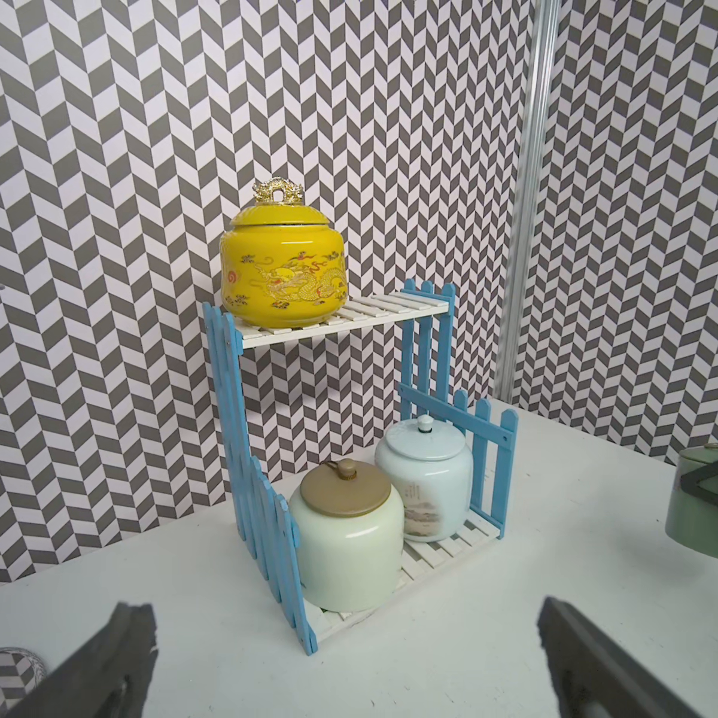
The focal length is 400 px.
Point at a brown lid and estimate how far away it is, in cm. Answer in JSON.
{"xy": [345, 492], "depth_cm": 42.1}
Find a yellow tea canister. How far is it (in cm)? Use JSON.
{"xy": [282, 274], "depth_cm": 37.3}
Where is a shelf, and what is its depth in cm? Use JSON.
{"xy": [414, 310], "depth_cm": 49.0}
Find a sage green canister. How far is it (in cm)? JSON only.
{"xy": [711, 527], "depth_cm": 38.3}
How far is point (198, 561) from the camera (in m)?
0.51
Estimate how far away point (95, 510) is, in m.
0.54
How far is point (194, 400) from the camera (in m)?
0.58
